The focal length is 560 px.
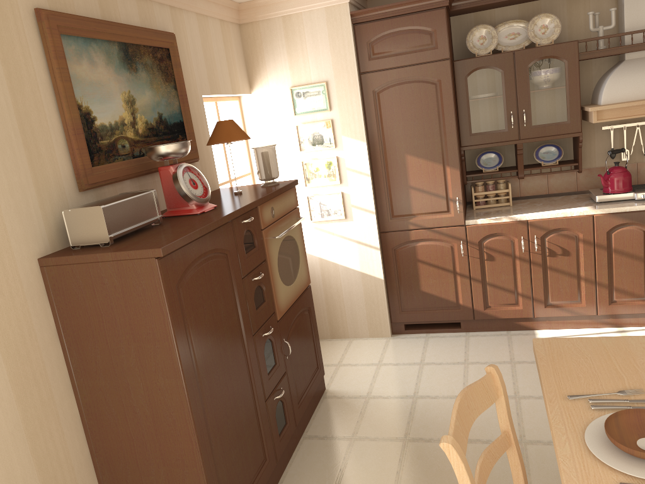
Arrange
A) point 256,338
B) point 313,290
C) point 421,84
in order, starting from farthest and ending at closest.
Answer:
1. point 313,290
2. point 421,84
3. point 256,338

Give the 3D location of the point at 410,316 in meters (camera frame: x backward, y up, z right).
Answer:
(-4.15, -0.55, 0.66)

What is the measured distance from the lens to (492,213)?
13.0ft

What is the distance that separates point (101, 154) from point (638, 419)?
6.99ft

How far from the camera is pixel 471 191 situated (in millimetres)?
4219

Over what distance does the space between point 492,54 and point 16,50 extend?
117 inches

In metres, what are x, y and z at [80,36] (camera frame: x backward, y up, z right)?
(-2.26, 0.83, -0.98)

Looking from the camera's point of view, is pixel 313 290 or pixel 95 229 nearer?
pixel 95 229

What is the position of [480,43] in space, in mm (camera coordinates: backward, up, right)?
(-3934, 1395, 1111)

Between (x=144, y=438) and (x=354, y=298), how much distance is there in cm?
232

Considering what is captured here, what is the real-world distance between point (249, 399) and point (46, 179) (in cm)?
122

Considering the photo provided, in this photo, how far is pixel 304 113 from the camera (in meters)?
3.92

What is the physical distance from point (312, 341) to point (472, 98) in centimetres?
205

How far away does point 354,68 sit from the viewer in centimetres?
376

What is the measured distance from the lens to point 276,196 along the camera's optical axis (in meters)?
2.95

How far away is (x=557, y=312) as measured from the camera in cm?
386

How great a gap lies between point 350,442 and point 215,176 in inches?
67.1

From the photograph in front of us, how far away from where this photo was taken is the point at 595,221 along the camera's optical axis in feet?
12.0

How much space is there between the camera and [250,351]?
250 cm

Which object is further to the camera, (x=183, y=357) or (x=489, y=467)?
(x=183, y=357)

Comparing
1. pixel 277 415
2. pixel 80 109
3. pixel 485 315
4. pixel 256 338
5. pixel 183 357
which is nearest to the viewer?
pixel 183 357

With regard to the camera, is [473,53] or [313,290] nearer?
[473,53]

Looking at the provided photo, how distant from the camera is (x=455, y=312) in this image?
4.05 meters
